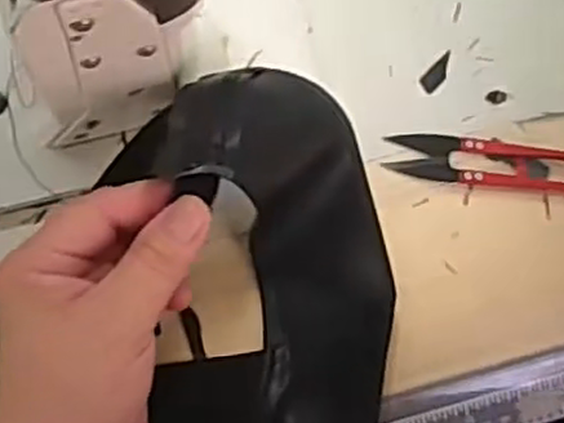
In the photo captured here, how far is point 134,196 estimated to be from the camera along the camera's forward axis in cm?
30.7

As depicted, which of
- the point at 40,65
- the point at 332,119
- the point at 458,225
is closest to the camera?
the point at 40,65

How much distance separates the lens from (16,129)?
39.2cm

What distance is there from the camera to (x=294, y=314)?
0.38 m

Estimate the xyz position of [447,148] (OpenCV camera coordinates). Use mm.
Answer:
(80, -30, 418)

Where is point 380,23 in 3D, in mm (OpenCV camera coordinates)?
(49, -94, 426)

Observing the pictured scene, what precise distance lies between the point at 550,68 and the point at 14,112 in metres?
0.26

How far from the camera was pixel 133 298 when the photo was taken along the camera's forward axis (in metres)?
0.29

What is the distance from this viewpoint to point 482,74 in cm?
42.6

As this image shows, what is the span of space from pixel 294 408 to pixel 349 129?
0.399 ft

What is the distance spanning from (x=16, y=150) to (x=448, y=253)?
20.7cm

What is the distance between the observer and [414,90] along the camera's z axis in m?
0.42

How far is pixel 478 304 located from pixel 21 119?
0.749ft

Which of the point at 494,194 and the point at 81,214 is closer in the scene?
the point at 81,214

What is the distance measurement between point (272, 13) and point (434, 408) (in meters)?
0.20

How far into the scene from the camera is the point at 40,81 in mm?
327

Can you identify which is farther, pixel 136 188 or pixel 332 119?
pixel 332 119

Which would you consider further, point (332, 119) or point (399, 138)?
point (399, 138)

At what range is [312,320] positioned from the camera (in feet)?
1.24

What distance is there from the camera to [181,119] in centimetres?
32.7

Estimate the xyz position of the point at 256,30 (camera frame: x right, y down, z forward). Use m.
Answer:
(-0.013, -0.088, 0.413)

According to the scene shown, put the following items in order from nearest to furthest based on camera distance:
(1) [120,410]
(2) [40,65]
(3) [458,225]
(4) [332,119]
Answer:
(1) [120,410]
(2) [40,65]
(4) [332,119]
(3) [458,225]

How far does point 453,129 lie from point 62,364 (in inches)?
9.03
